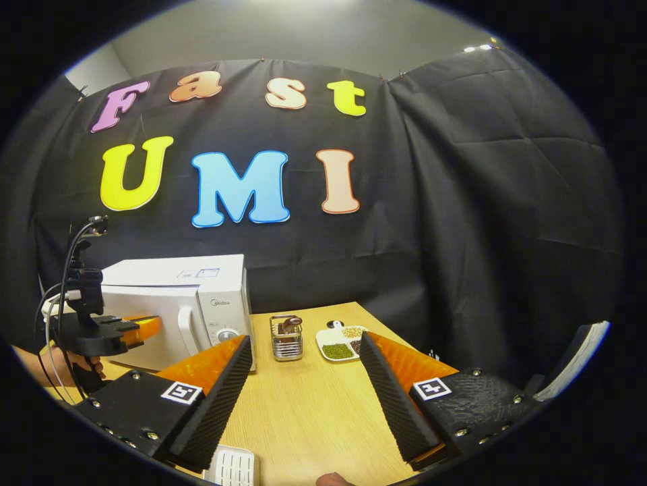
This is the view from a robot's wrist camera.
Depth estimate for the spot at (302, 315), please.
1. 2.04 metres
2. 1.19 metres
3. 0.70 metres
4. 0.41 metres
3. 0.70 metres
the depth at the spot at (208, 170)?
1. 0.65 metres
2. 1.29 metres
1. 0.65 metres
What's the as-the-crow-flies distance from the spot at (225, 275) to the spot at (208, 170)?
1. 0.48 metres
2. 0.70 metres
1. 0.48 metres
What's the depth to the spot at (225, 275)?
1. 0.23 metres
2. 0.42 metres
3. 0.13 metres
2. 0.42 metres
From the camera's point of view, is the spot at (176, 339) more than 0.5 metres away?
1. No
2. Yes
1. No
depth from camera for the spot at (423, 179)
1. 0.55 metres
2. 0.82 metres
2. 0.82 metres
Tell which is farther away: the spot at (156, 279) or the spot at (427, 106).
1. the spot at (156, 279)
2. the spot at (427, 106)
2. the spot at (427, 106)
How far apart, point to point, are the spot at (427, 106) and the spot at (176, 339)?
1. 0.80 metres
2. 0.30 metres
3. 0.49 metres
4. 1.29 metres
4. 1.29 metres
